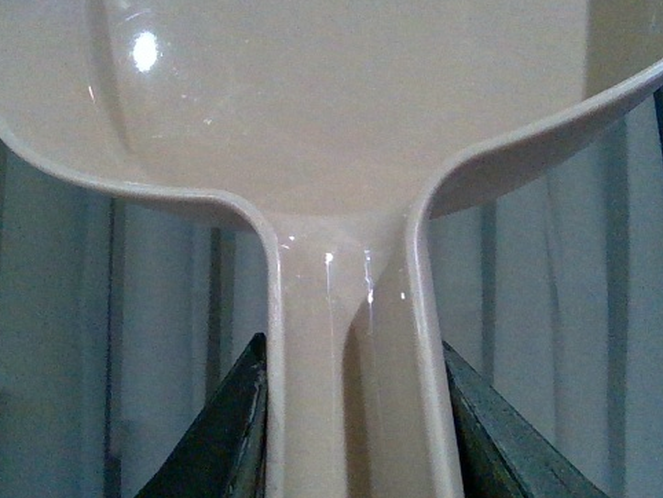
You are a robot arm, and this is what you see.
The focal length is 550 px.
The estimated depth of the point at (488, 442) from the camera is 7.3 centimeters.
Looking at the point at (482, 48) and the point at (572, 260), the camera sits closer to the point at (482, 48).
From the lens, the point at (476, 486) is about 7.5 centimeters away.
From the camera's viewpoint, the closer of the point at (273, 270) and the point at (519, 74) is the point at (273, 270).
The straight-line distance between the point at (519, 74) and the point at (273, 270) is 12.2 centimeters.
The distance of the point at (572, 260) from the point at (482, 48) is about 60.1 centimeters.
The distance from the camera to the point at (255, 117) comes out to 19.5 centimeters.
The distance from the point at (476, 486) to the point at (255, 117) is 15.1 centimeters.
